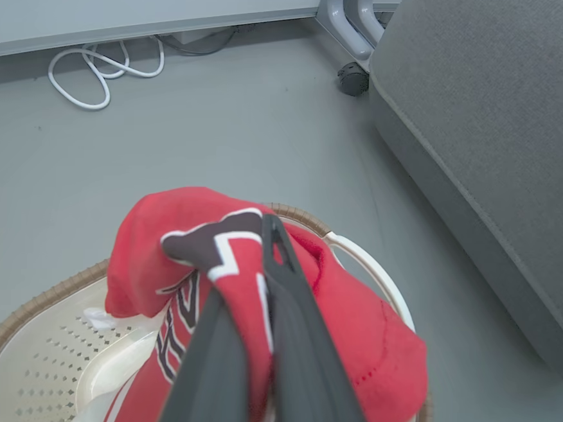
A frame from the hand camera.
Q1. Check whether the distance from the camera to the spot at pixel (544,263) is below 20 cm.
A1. nope

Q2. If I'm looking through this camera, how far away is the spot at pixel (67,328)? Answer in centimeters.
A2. 25.0 cm from the camera.

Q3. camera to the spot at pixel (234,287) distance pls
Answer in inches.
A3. 2.8 in.

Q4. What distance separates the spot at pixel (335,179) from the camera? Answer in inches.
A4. Depth: 20.0 in.

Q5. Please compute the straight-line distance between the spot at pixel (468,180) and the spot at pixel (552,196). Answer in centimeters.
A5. My estimate is 8.6 cm.

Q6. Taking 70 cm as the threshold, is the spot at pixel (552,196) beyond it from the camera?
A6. nope

